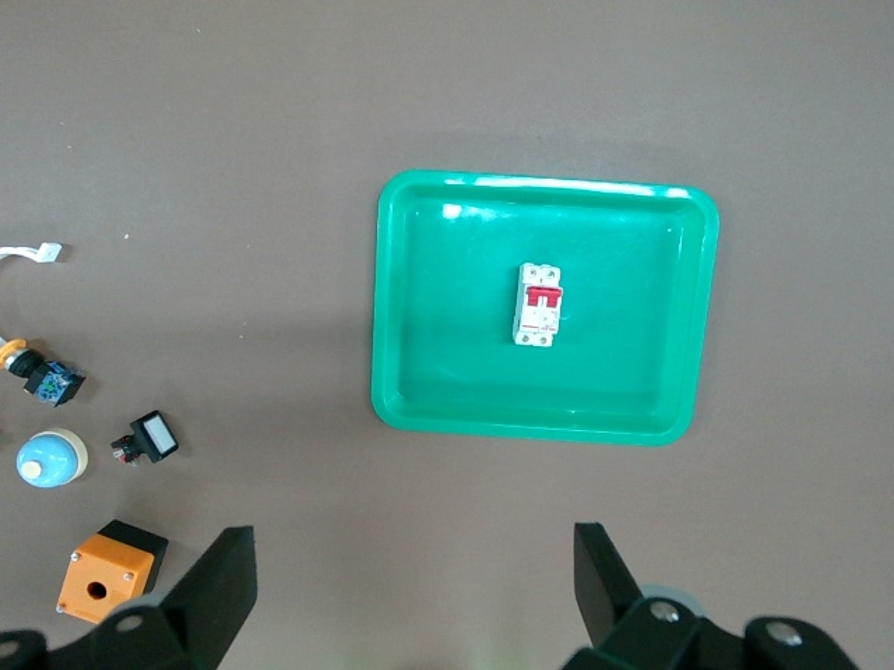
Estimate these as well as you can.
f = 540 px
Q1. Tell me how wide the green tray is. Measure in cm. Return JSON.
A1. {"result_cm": 33.2}

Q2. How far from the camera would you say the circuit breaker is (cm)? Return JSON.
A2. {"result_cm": 50.2}

